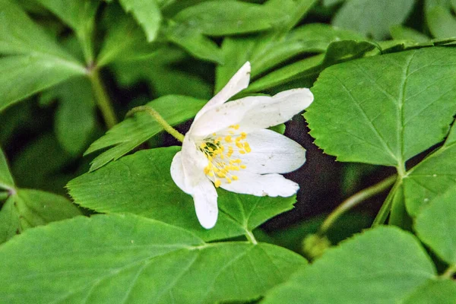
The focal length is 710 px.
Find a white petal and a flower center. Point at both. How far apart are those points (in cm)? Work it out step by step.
White petal: pixel (254, 112), depth: about 13.3 cm
Flower center: pixel (224, 155), depth: about 14.2 cm
Offset across the image: about 1.0 cm
Depth offset = 14.2 - 13.3 = 0.9 cm
Total distance = sqrt(offset across the image^2 + depth offset^2) = sqrt(1.0^2 + 0.9^2) = 1.3 cm
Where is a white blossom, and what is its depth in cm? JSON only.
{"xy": [239, 147], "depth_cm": 13.9}
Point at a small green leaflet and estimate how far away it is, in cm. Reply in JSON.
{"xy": [165, 197], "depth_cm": 13.3}
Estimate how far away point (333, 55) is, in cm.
14.7
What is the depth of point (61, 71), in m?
0.174
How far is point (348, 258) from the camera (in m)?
0.108
